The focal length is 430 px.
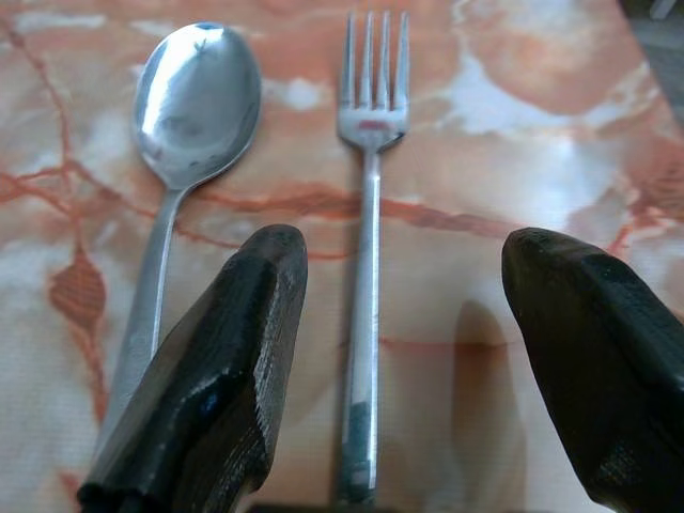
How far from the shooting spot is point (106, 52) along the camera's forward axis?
0.17 meters

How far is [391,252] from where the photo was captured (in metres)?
0.12

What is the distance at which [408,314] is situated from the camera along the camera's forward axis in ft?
0.38

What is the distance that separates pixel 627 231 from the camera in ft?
0.42

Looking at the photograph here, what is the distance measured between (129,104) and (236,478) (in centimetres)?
14.4

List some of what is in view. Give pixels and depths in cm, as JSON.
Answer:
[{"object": "slim silver metal fork", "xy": [366, 268], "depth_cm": 11.9}, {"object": "shiny silver metal spoon", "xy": [187, 140], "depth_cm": 13.0}]

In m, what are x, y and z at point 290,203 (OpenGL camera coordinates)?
(-0.016, 0.016, -0.134)

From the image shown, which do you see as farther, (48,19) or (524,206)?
(48,19)

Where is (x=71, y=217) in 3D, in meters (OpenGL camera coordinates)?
(-0.083, 0.012, -0.133)

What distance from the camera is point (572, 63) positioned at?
0.17 m

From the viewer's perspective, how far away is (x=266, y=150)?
5.70 inches

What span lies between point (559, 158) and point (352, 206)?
0.233ft

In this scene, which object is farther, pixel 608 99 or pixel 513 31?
pixel 513 31

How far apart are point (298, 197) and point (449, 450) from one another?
8.2cm

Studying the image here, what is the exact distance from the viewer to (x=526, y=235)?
0.316 ft

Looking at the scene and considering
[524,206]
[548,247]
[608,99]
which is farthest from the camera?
[608,99]

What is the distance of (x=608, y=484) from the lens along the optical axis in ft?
0.21

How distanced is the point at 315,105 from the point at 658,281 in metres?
0.12
